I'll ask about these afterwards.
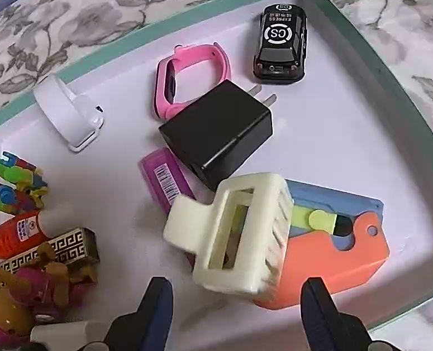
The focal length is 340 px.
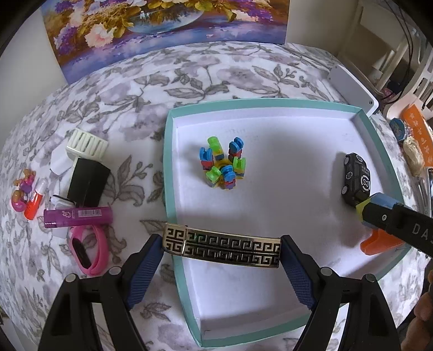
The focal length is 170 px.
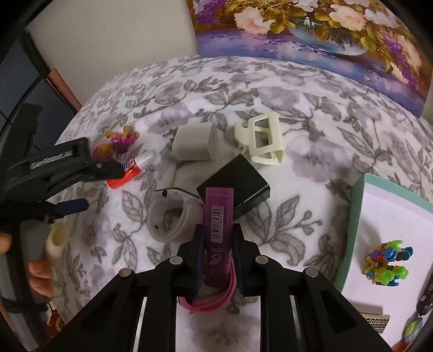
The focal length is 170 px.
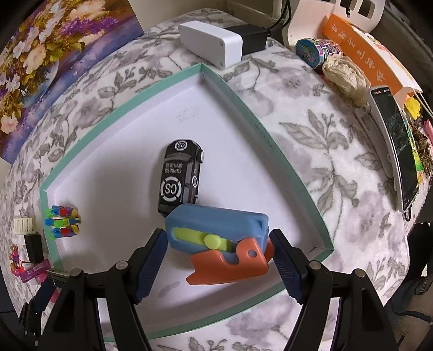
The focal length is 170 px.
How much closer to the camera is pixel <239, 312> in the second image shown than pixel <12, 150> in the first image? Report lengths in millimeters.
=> 138 millimeters
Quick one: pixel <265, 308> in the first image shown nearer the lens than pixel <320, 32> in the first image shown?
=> yes
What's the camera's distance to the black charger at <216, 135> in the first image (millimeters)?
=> 179 millimeters
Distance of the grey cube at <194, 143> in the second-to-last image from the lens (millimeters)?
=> 165 millimeters
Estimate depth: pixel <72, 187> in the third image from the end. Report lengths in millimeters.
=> 144 millimeters
